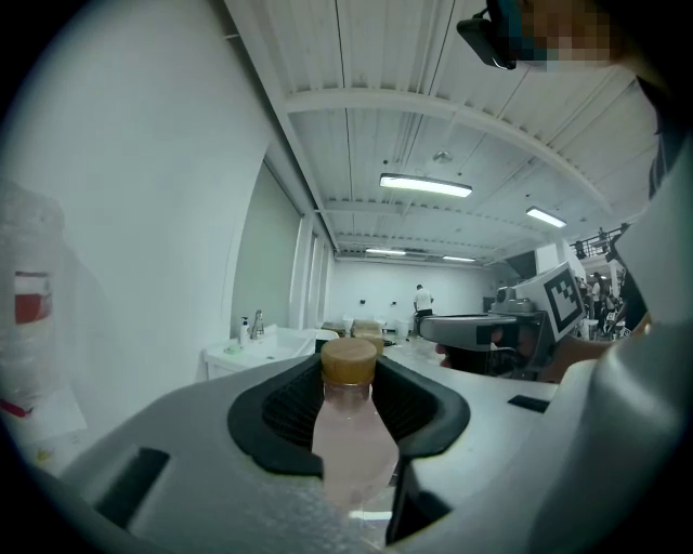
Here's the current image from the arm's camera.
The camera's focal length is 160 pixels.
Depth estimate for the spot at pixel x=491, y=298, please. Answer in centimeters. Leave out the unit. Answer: 486.0
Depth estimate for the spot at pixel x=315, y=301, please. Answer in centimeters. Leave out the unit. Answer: 363.8
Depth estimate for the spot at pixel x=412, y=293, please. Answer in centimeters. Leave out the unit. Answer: 485.9
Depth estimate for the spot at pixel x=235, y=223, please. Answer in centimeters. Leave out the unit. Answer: 102.2
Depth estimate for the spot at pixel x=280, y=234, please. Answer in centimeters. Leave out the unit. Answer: 206.6
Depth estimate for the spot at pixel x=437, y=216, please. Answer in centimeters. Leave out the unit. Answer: 302.0
